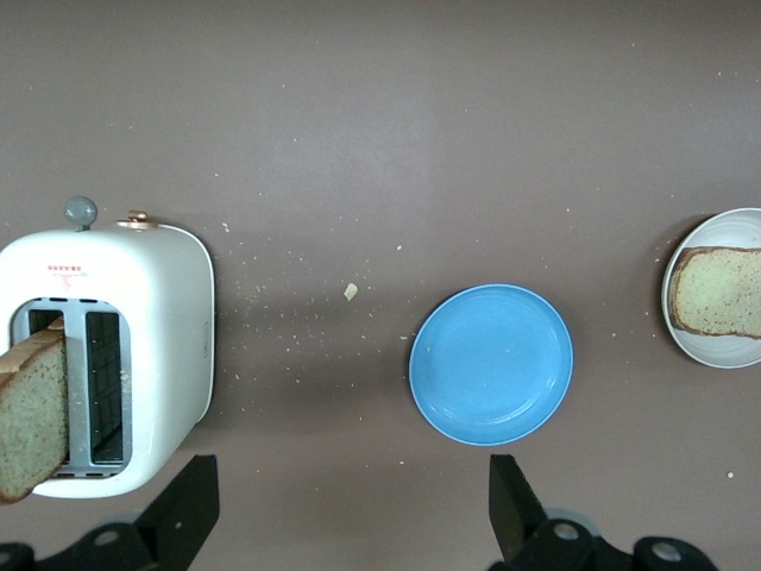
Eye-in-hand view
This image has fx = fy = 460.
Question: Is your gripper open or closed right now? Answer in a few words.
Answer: It is open.

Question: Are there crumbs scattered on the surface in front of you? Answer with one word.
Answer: Yes

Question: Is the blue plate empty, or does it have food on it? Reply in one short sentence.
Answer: The blue plate is empty of food.

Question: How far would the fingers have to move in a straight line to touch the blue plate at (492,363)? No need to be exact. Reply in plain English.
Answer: 42 cm in a straight line.

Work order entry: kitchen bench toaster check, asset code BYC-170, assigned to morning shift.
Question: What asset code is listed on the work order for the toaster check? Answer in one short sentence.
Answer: The asset code listed is BYC-170.

